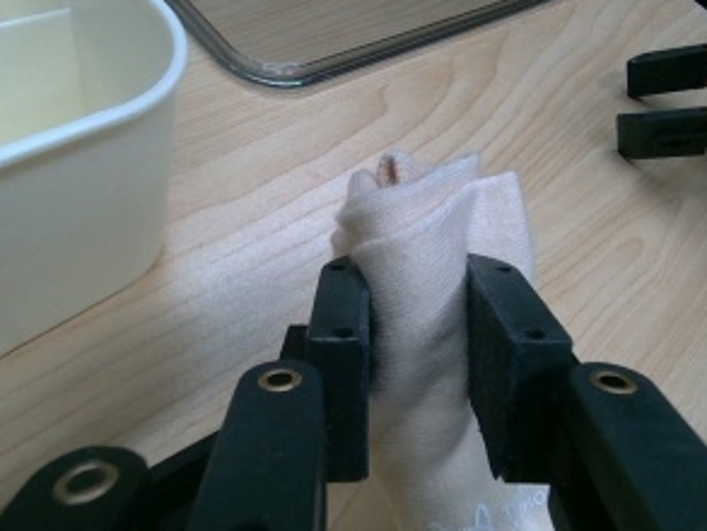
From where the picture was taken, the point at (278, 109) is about 22.1 centimetres away.
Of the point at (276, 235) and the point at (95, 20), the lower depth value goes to the point at (95, 20).
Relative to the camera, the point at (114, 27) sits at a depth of 13.5 centimetres.
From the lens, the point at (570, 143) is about 26.6 centimetres away.
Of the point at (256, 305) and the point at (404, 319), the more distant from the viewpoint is the point at (256, 305).
